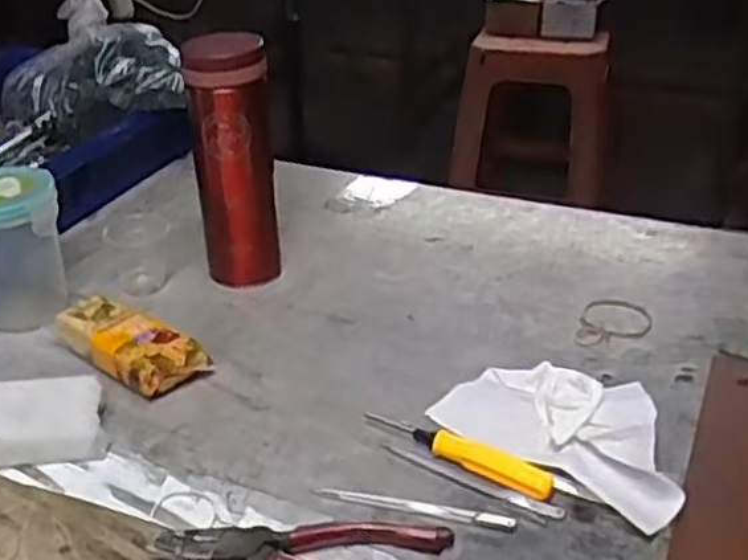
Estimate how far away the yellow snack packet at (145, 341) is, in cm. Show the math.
Opposite edges: (62, 310), (190, 378)
True span: about 10.1 cm
Apparent span = sqrt((190 - 62)^2 + (378 - 310)^2) = 145 px
Focal length: about 880 px
Distance from the camera = focal length * true span / apparent span = 880 * 10.1 / 145 = 61.3 cm
